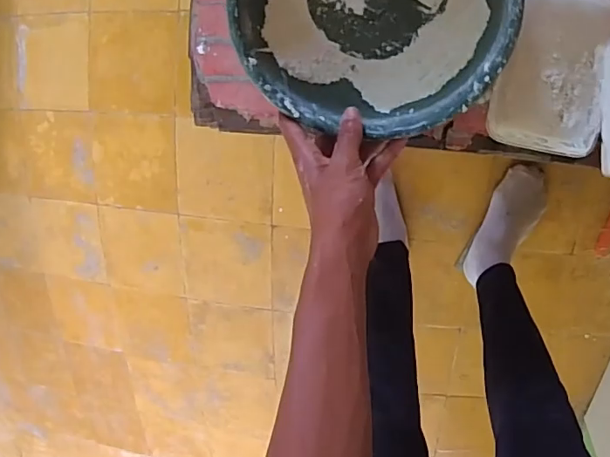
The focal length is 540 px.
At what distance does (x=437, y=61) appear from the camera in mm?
489

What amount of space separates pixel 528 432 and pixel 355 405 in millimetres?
347

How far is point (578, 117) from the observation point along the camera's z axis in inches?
19.08

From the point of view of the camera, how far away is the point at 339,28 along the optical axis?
0.504 metres

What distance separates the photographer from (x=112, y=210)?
110.4cm

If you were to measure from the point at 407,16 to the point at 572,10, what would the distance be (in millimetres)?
162

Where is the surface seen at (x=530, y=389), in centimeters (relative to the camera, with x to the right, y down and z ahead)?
(29.2, 21.8, 64.6)

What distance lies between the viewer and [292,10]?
0.490m

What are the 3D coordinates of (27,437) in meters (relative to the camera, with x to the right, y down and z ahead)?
(-0.971, 0.672, 1.530)

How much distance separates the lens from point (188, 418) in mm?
1344

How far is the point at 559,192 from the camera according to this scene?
3.072 ft

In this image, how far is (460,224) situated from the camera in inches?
39.61

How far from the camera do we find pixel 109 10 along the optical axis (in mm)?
936

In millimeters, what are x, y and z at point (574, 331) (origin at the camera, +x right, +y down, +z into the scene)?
(597, 237, 1082)
